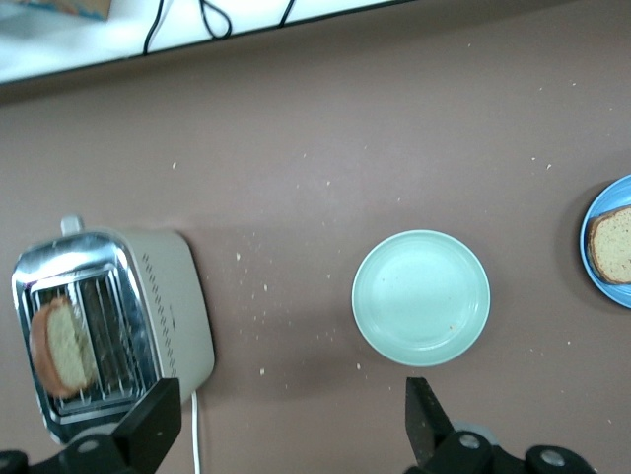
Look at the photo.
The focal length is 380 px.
Prompt: What's the left-right separation from the fingertips to the toaster at (130, 281)? Use millimetres.
Response: Left: 202 mm

Prompt: If the gripper were to line up with the bread at (64, 364), would it shift left or right?
Response: Left

Prompt: Forward gap along the tool axis between gripper tips and the bread at (64, 364)? Use millimetres.
Response: 235 mm

Prompt: What is the depth gap between the gripper fingertips and the toaster at (130, 281), along the approach direction only? Use millimetres.
Response: 265 mm

